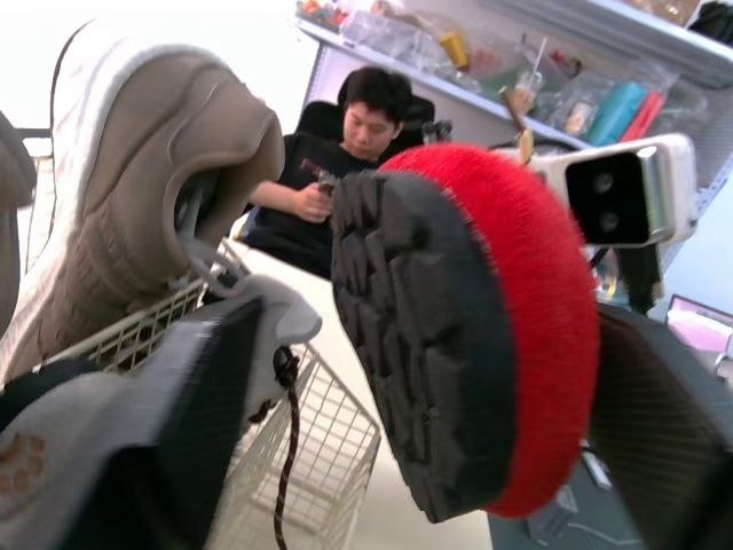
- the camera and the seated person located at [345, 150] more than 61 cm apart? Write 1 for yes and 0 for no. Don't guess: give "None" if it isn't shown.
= 1
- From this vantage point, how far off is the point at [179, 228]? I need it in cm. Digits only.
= 22.5
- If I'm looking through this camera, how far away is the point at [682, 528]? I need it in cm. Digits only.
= 6.4
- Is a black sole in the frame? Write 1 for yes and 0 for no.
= 1
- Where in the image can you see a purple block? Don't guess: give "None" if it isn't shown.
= None
